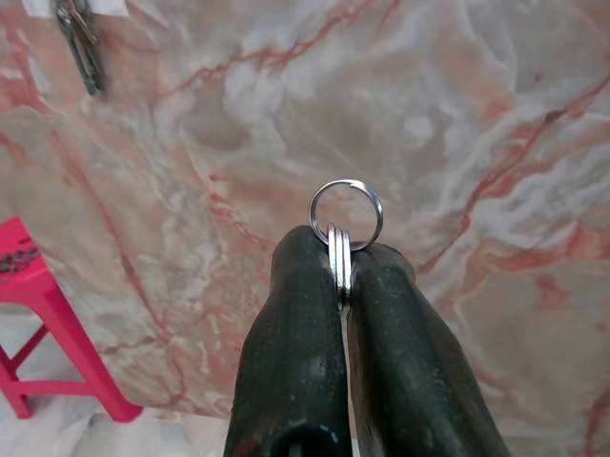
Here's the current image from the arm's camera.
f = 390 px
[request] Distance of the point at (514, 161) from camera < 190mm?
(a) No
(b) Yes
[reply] a
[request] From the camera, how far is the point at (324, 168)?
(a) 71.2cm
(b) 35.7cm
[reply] b
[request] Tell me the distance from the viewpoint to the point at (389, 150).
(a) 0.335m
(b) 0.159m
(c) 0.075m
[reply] a
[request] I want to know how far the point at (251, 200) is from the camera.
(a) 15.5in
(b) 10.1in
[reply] a
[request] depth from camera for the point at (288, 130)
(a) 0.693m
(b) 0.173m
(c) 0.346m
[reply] c
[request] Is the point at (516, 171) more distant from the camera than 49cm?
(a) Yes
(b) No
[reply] b
